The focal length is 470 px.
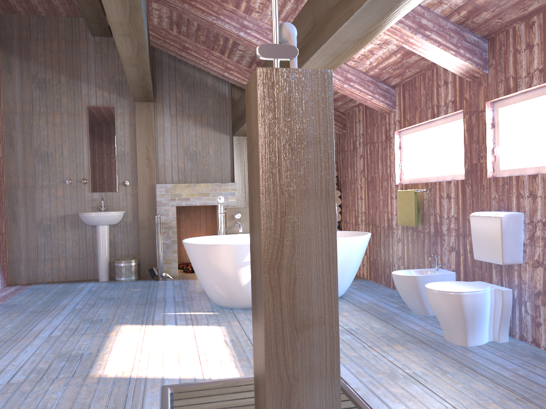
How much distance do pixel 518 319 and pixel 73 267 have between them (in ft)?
18.0

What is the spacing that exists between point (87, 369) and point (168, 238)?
12.0ft

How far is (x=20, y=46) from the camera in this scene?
637 centimetres

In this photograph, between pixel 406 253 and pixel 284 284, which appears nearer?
pixel 284 284

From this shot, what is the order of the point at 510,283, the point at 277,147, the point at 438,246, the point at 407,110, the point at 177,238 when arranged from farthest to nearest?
the point at 177,238, the point at 407,110, the point at 438,246, the point at 510,283, the point at 277,147

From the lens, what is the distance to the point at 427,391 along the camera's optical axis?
2.52 m

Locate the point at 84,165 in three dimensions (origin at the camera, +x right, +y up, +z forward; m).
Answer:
(-2.61, 0.54, 6.55)

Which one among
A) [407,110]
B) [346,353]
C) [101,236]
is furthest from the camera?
[101,236]

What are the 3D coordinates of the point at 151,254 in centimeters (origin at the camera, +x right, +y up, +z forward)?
(-172, -70, 666)

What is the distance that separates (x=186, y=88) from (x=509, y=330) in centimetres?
522

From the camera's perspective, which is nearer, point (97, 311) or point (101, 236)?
point (97, 311)

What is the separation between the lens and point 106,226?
20.9 feet

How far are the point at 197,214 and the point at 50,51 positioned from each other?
3.27m

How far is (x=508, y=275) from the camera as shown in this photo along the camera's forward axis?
3.44 m

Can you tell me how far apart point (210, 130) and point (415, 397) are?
17.1ft

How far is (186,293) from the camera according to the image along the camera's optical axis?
5.37m

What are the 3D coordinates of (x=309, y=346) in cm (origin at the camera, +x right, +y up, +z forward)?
(12, -47, 156)

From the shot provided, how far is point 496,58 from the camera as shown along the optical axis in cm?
350

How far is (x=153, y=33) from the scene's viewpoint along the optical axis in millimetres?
6072

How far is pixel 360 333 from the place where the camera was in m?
3.62

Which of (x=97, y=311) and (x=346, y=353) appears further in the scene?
(x=97, y=311)

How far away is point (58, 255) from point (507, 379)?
18.8ft

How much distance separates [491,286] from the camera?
331 cm
